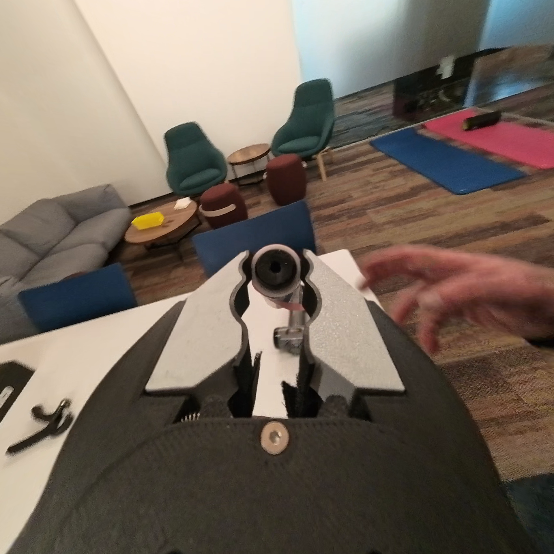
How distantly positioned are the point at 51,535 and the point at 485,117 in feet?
13.714

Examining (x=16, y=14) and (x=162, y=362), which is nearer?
(x=162, y=362)

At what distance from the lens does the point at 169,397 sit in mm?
61

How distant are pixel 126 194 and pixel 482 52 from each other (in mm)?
5544

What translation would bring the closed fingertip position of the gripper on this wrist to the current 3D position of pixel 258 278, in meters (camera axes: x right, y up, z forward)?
(-0.011, -0.016, -0.020)

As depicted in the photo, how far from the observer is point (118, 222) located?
2.815 m

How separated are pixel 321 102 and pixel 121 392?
3.606 meters

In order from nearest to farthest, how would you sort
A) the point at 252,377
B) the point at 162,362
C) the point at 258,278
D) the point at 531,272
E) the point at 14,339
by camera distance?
the point at 162,362 → the point at 258,278 → the point at 531,272 → the point at 252,377 → the point at 14,339

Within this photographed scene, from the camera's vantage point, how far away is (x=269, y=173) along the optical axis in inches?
98.48

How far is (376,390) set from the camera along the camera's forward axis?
6.2 cm

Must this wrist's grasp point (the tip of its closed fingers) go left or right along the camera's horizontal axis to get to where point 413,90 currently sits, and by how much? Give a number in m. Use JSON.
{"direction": "right", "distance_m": 1.968}

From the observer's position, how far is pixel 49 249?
8.450ft

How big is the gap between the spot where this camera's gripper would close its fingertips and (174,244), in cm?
281.8

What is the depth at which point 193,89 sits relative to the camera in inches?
112.29

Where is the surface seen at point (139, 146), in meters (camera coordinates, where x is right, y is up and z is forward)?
(-2.016, 1.918, 3.407)

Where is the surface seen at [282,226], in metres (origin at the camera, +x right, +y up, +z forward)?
(0.024, 0.207, 0.945)

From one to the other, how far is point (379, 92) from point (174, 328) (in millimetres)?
6078

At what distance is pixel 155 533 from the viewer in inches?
1.49

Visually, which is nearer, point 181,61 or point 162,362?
point 162,362

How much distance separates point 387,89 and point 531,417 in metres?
5.276

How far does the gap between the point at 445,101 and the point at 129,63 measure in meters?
4.250

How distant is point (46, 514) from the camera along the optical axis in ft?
0.139

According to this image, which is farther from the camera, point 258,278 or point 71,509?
point 258,278

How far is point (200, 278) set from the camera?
2155 mm

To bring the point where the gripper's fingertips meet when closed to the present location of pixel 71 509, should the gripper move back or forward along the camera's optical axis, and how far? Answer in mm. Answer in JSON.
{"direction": "back", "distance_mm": 110}

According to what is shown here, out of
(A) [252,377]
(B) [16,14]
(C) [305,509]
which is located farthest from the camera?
(B) [16,14]

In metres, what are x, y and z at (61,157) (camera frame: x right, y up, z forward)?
(-3.184, 1.767, 3.426)
